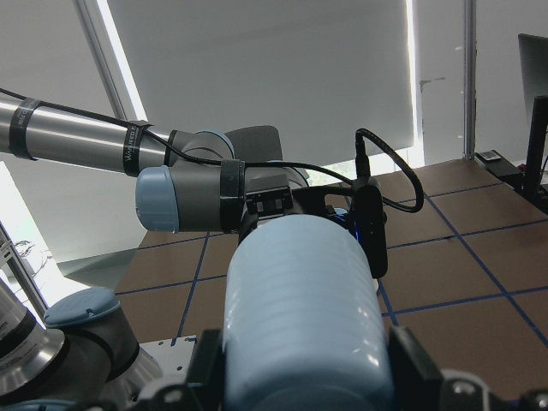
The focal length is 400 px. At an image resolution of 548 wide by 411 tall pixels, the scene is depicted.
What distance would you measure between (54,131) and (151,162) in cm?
12.8

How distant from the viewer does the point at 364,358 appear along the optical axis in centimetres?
13.4

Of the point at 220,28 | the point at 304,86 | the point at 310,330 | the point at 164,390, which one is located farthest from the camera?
the point at 304,86

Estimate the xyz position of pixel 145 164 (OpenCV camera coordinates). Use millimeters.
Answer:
(-171, -54, 524)

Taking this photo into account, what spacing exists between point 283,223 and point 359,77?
7.715 ft

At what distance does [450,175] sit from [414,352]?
134.7 centimetres

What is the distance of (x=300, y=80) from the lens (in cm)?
235.1

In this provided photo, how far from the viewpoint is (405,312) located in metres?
0.835

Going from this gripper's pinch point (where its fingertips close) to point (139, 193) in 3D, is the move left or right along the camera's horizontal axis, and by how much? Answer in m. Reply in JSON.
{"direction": "left", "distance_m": 0.154}

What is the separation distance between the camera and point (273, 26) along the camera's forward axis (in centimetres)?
222.0

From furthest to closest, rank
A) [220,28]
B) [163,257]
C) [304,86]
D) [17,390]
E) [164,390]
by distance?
[304,86] → [220,28] → [163,257] → [17,390] → [164,390]

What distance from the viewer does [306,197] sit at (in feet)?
1.228

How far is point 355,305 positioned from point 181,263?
109.4 centimetres

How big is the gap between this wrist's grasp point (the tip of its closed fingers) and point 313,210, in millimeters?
218

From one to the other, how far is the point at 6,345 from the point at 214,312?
1.663 feet

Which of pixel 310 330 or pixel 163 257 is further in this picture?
pixel 163 257

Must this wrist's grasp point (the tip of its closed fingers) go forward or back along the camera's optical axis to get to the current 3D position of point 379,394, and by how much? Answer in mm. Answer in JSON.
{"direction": "back", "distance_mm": 31}

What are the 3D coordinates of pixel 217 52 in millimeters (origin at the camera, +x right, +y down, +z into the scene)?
(-334, -871, 2268)

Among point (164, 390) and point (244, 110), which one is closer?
point (164, 390)

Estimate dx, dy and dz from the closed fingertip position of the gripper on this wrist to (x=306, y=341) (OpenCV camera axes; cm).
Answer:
(-0.1, -1.2, -2.7)

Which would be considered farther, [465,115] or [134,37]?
[134,37]

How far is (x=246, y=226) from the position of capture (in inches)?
13.23

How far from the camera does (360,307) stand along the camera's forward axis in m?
0.156

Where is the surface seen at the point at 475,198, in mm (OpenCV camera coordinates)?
(597, -22, 1190)

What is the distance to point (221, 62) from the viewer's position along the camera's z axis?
2290 mm

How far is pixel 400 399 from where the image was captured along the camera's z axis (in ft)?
0.451

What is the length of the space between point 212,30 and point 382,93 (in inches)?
41.60
